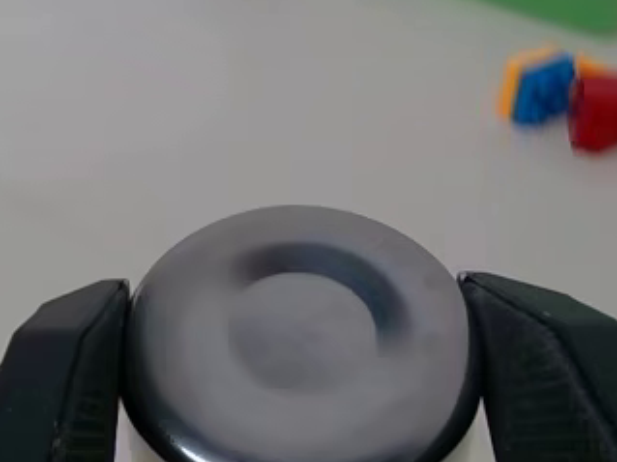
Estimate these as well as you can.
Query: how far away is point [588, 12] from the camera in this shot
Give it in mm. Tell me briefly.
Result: 507 mm or so.
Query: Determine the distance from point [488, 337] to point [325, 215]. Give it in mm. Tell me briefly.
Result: Just about 29 mm.
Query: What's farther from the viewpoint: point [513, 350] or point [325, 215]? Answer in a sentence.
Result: I think point [325, 215].
